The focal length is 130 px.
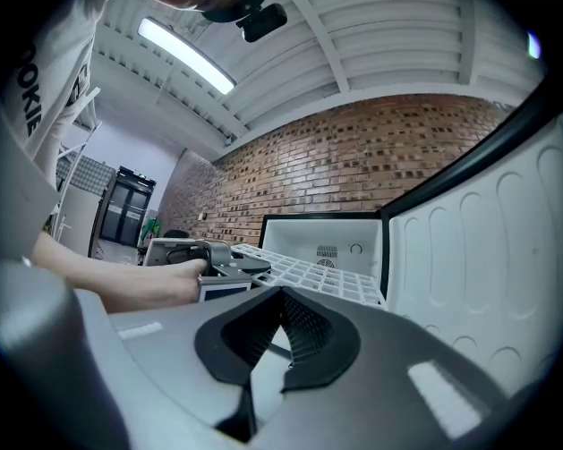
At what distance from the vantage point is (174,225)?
2399mm

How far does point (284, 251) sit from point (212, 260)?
0.45 m

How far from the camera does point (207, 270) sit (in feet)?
0.43

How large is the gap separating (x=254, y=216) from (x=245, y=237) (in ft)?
0.63

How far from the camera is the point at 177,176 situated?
3799 millimetres

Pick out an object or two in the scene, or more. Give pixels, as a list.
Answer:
- tube light (188, 57)

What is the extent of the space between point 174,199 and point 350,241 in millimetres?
4211

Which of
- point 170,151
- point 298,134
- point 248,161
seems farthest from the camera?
point 170,151

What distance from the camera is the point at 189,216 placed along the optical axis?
6.569ft

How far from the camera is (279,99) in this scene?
53.03 inches

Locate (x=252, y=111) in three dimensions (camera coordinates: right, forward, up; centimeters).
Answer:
(-41.0, 154.7, 161.8)

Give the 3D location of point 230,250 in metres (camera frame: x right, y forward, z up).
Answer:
(-0.065, 0.164, -0.033)

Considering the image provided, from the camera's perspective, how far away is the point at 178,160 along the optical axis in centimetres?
455.7

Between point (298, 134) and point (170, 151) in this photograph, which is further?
point (170, 151)

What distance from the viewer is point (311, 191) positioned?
2.948 ft

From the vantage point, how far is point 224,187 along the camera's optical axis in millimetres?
1580

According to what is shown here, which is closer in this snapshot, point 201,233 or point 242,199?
point 242,199

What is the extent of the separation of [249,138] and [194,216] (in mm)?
1411
